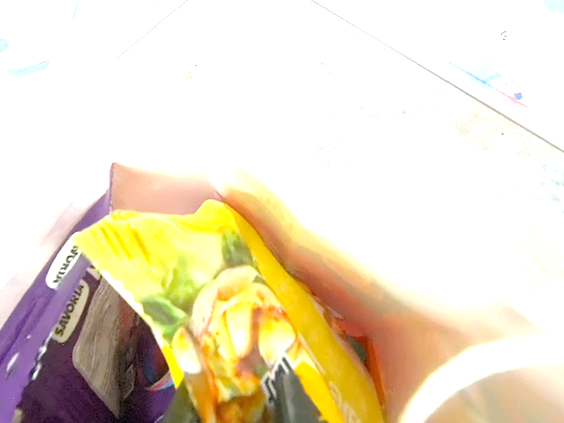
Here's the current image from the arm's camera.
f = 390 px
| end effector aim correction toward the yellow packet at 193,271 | left: 11 mm / up: 20 mm |
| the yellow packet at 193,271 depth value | 102 mm |
